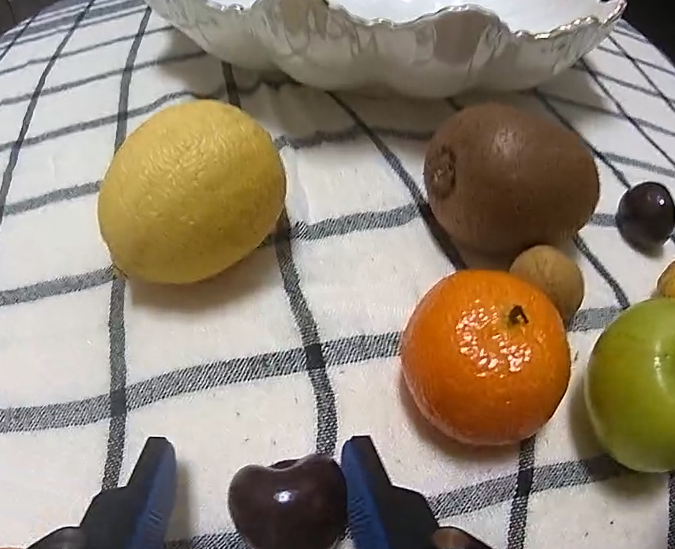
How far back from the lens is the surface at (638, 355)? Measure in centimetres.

Estimated at 10.8 cm.

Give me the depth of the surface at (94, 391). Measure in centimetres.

Roughly 13.4 cm from the viewpoint.

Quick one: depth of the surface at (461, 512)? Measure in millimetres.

That's 118 mm.

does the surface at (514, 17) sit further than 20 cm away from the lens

yes

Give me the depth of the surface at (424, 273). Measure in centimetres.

I'd estimate 16.9 cm.

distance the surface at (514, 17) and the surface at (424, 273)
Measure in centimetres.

That's roughly 23.5 cm.

